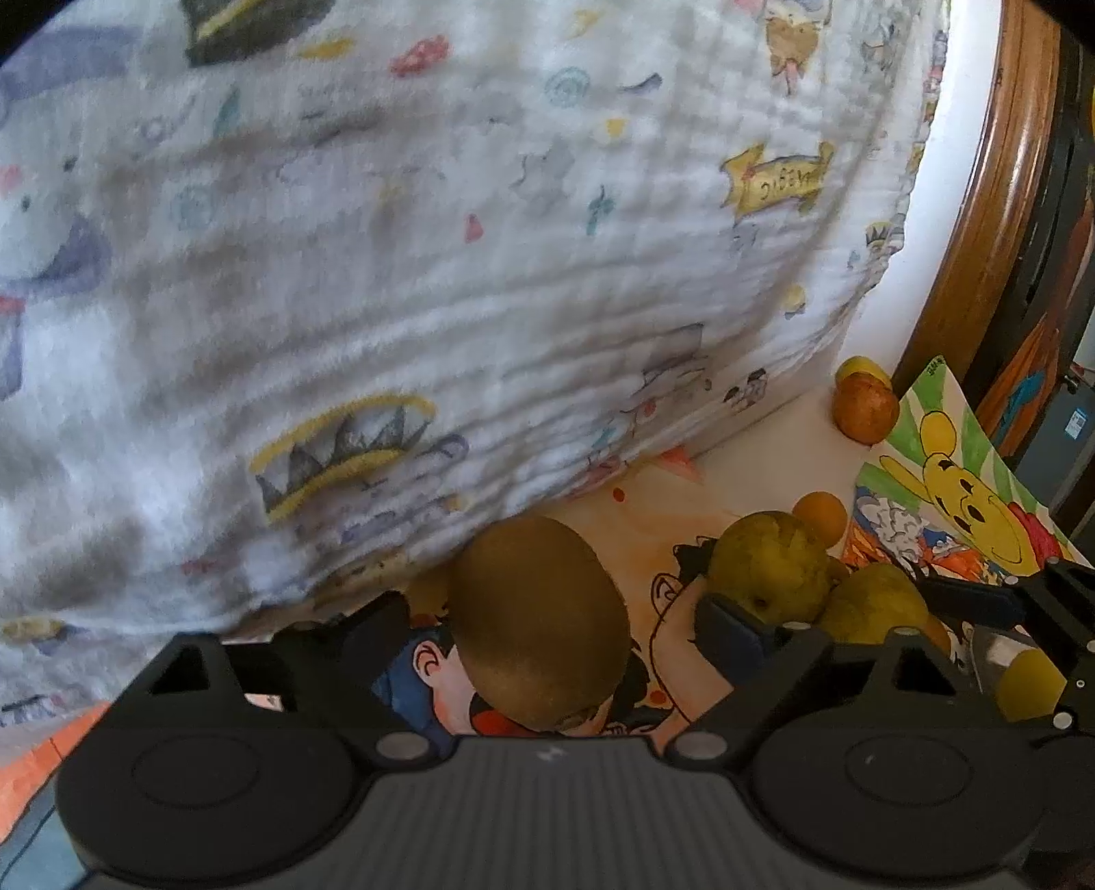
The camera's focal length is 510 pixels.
Comparing the brown kiwi-like fruit at (538, 616) and the white cartoon-print cloth at (348, 283), the smaller distance from the camera belongs to the white cartoon-print cloth.
The real width of the brown kiwi-like fruit at (538, 616) is roughly 1.9 inches.
